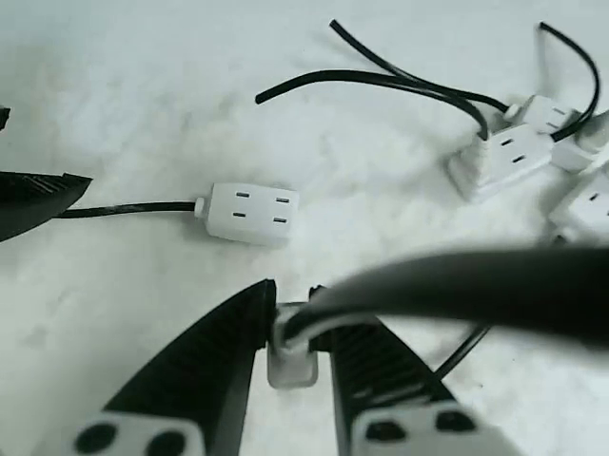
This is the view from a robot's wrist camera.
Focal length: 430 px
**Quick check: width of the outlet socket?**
3.3 centimetres

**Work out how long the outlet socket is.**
5.6 centimetres

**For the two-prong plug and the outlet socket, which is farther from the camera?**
the outlet socket

